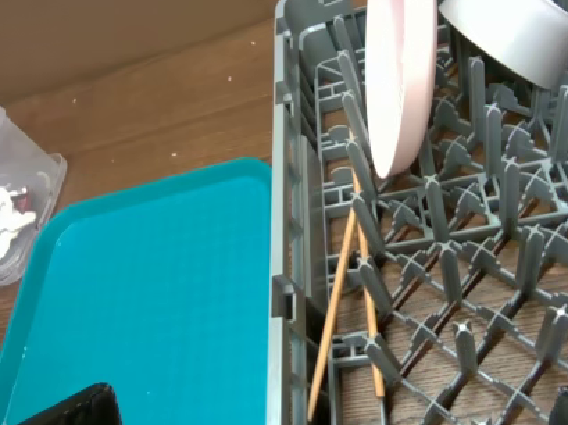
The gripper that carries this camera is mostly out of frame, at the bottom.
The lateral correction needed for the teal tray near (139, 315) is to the left.
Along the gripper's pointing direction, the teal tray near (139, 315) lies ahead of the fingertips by 296 mm.
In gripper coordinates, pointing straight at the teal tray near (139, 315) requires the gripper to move down.
